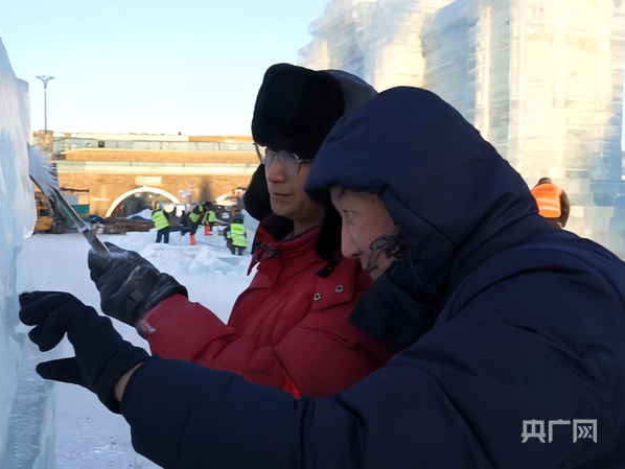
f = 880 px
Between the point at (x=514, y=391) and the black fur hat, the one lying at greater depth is the black fur hat.
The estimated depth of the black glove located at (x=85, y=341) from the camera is 1.3m.
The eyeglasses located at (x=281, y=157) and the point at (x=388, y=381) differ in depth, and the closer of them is the point at (x=388, y=381).
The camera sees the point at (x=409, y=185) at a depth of 1.2m.
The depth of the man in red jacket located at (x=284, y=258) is 1.6m.
